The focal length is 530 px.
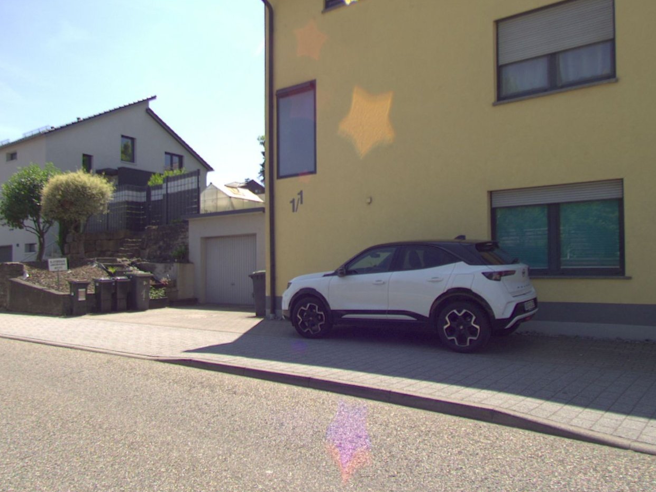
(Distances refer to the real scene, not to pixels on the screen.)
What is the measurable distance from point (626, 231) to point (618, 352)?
77.6 inches

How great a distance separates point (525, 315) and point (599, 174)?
2706 mm

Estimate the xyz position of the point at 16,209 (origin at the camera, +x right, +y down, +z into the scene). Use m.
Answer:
(-11.28, -1.29, 18.44)

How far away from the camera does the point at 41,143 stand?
2558 centimetres

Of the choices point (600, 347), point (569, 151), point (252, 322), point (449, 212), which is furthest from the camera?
point (252, 322)

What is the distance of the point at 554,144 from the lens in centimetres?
870

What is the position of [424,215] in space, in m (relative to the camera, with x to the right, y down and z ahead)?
(1.76, -0.55, 9.89)

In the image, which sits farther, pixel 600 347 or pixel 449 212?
pixel 449 212

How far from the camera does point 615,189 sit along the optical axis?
8347mm

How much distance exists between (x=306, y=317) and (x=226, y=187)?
13782mm

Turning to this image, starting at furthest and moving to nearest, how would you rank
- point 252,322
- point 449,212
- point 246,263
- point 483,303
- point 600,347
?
point 246,263 → point 252,322 → point 449,212 → point 600,347 → point 483,303

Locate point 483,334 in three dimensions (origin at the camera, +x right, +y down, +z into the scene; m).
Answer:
(2.03, 1.13, 7.06)

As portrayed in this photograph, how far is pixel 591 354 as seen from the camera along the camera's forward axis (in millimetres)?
7049

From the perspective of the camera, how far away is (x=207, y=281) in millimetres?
16941

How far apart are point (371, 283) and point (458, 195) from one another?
270cm

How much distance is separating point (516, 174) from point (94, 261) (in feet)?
46.4

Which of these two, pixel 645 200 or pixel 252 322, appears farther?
pixel 252 322

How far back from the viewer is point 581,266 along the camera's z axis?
8.62m

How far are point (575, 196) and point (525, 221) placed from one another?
2.80 feet

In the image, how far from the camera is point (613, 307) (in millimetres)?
8124

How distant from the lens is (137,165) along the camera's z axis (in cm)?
2999

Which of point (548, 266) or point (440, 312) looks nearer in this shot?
point (440, 312)

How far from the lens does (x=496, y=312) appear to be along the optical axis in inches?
272
